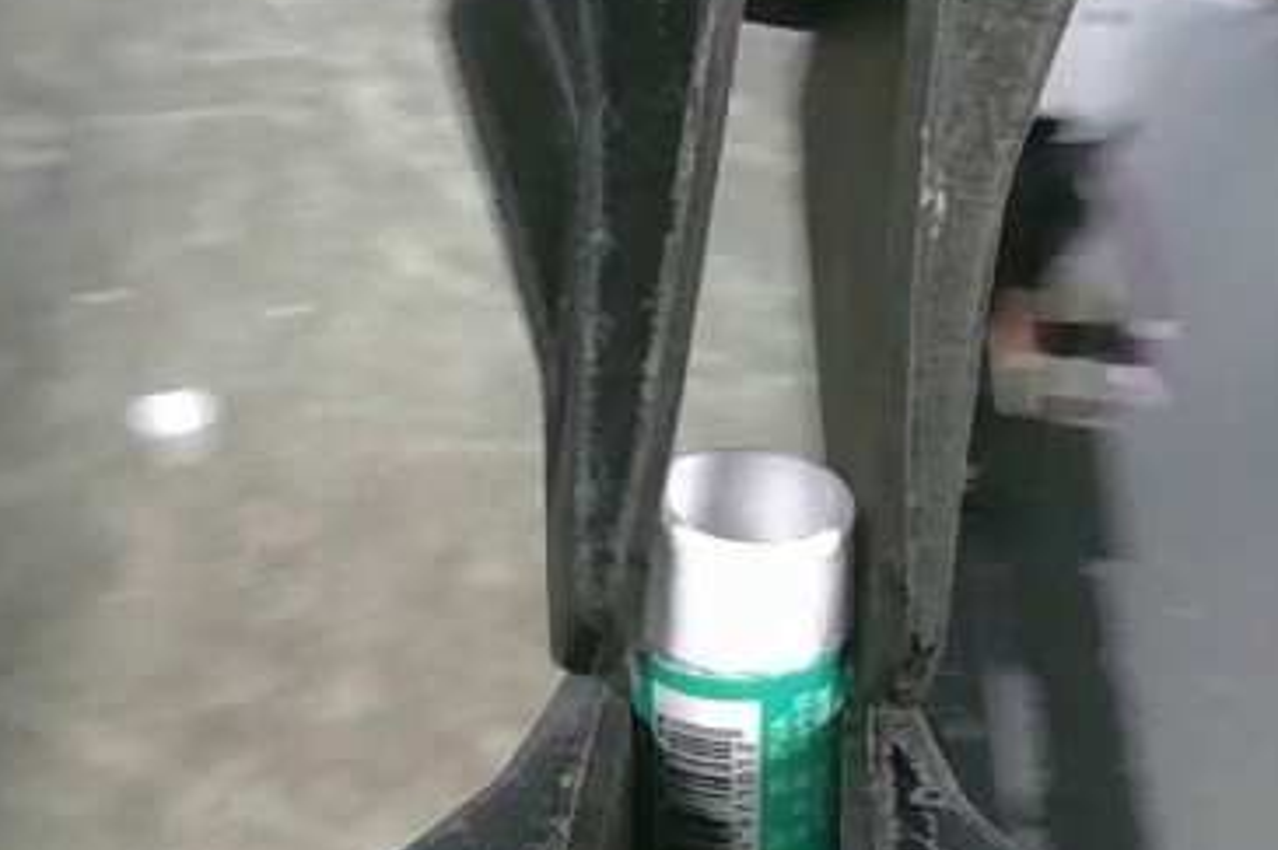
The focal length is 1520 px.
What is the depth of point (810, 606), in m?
0.12
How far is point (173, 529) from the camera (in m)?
0.53
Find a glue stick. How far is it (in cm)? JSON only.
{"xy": [737, 680], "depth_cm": 12.0}
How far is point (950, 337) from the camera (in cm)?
11.3
